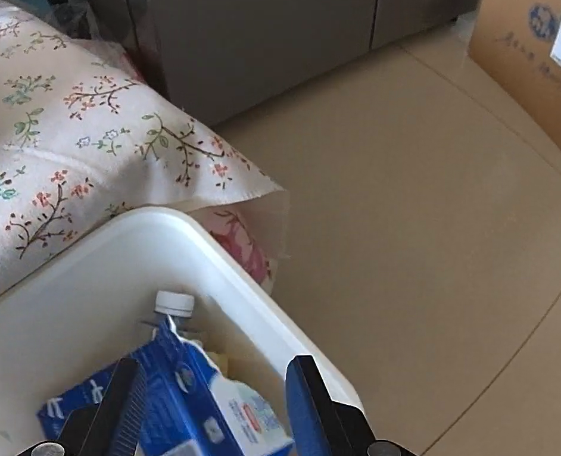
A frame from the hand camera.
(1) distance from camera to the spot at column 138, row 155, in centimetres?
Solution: 24.4 centimetres
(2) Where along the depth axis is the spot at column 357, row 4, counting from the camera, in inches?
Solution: 24.9 inches
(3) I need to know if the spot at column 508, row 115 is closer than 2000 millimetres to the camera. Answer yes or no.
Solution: Yes
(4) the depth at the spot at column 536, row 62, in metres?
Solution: 0.702 metres
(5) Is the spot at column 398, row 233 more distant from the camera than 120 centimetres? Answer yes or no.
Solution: No
